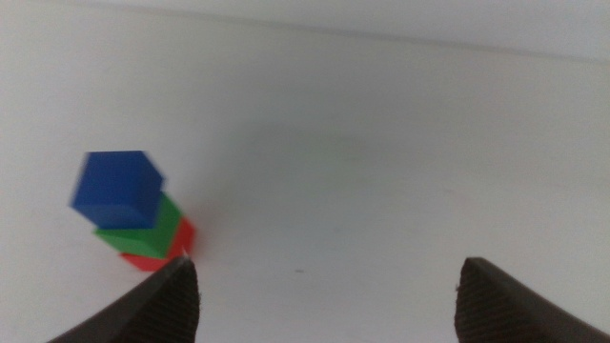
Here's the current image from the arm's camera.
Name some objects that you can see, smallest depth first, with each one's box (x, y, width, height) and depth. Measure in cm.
- blue cube: [71, 151, 92, 78], 34.5 cm
- green cube: [94, 193, 87, 65], 39.2 cm
- red cube: [120, 217, 74, 55], 45.1 cm

